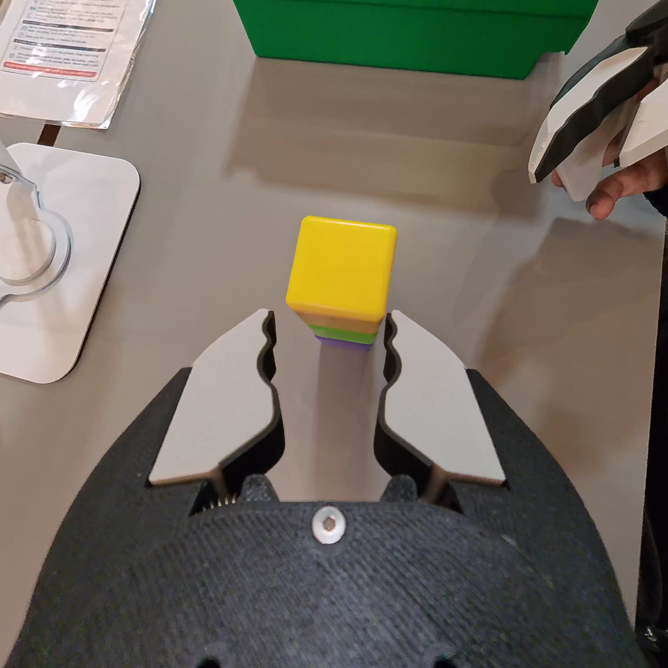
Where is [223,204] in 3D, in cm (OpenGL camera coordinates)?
(-10.6, 12.4, -26.8)

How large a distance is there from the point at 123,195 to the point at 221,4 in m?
0.239

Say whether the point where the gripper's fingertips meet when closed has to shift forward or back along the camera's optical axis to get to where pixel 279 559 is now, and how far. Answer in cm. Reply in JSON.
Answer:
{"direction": "back", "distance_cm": 9.8}

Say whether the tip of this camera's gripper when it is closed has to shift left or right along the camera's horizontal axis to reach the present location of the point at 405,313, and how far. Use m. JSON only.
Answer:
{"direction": "right", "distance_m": 0.062}

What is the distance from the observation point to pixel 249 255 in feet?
0.845

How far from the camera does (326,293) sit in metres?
0.116

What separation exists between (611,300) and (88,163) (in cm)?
49.6

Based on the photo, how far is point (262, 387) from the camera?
0.275 ft

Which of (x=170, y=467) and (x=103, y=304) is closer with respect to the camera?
(x=170, y=467)

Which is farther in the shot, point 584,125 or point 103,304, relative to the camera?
point 103,304

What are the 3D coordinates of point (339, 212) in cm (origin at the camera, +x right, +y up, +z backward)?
(0.5, 11.2, -25.7)

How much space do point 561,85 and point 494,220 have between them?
5.79 inches

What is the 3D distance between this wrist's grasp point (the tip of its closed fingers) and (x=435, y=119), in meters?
0.244

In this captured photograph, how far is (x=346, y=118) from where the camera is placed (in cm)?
27.0

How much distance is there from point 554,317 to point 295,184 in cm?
25.3

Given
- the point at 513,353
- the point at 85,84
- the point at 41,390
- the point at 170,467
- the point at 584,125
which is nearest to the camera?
the point at 170,467

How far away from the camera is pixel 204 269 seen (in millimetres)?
259

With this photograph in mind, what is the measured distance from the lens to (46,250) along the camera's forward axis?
262 millimetres

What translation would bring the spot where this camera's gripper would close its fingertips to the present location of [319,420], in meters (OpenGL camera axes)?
(-0.010, -0.080, -0.086)

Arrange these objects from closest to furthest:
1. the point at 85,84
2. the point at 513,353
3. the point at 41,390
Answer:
the point at 513,353 → the point at 41,390 → the point at 85,84

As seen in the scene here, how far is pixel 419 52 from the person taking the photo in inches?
9.91

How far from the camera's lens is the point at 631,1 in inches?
10.30

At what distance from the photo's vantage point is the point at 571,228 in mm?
236

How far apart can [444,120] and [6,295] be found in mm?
446

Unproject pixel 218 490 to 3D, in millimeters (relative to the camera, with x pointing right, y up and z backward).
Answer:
(-26, -35, -63)

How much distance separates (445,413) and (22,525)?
36.2 centimetres

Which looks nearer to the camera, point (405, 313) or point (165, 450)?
point (165, 450)
